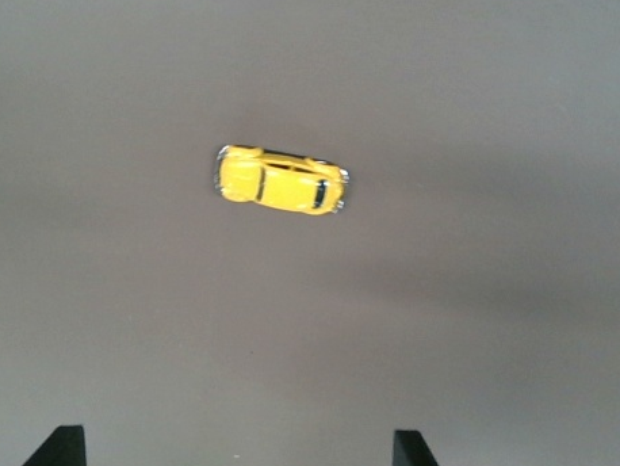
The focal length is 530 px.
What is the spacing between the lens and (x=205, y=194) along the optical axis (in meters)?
0.467

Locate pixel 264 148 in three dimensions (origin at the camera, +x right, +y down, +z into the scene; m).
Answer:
(-0.040, -0.072, 0.452)

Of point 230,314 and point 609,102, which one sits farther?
point 230,314

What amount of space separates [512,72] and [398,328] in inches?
9.86

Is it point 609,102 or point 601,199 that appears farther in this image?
point 601,199

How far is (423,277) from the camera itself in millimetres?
500

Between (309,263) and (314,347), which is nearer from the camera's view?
(309,263)

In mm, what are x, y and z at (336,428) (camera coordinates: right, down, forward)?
(28, 214, 566)

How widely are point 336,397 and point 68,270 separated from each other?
0.989 ft

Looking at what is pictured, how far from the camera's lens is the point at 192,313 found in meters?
0.512

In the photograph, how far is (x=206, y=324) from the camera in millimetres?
517

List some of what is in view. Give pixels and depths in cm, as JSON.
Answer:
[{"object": "car", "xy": [280, 182], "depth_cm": 42.8}]

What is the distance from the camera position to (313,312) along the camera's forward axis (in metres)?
0.513

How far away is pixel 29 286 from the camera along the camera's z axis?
1.638 ft

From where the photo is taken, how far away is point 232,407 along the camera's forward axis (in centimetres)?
55.5

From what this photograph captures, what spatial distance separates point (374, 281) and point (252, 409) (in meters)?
0.198

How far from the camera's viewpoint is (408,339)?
1.721ft

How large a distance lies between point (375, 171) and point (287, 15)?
0.146 metres
